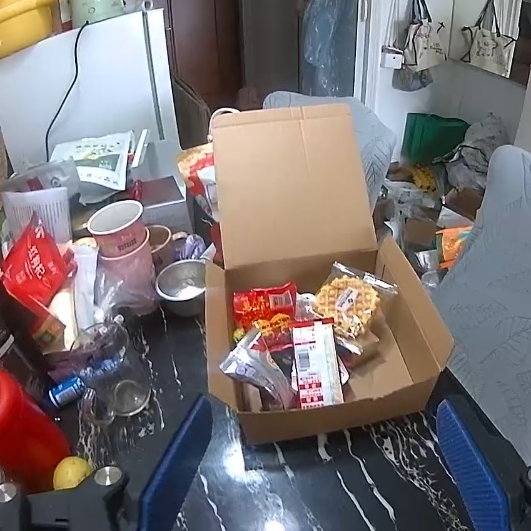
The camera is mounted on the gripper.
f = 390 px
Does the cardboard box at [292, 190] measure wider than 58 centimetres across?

No.

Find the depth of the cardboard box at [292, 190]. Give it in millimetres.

556

